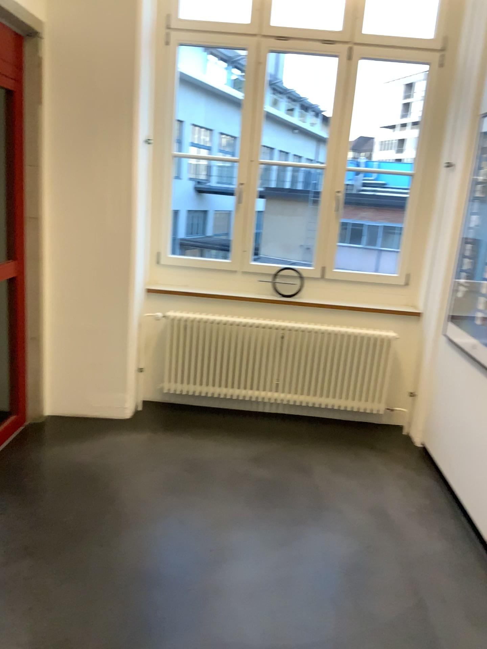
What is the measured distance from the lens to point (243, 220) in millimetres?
3953

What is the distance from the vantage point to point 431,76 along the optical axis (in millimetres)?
3719

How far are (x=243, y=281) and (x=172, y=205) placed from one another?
77 cm

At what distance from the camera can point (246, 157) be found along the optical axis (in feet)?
12.7

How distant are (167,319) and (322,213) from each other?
4.42 ft

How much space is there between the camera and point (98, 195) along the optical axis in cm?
343

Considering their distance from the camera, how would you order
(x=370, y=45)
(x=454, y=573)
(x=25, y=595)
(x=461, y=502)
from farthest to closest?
(x=370, y=45) > (x=461, y=502) > (x=454, y=573) > (x=25, y=595)

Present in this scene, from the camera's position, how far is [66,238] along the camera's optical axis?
3.48 m

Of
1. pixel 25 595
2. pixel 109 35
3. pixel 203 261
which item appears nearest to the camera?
pixel 25 595

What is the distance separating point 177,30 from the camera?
3.61m

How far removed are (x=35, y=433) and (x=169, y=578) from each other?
159 centimetres

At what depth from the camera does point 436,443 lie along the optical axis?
11.1 feet

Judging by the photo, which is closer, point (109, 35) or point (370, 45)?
point (109, 35)

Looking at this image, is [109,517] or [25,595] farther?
[109,517]

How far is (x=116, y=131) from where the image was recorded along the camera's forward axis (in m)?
3.34

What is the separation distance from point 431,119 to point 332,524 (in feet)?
9.10

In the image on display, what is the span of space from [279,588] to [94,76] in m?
2.98

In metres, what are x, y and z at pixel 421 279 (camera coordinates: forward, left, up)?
(3.81, -1.26, 0.27)

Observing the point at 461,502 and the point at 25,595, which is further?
the point at 461,502

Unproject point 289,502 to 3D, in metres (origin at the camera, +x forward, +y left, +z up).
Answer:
(2.92, -0.25, -1.00)

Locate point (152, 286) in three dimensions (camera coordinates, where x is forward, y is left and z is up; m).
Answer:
(3.99, 0.67, 0.23)

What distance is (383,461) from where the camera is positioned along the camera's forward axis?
3445mm

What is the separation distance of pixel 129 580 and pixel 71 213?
2220mm
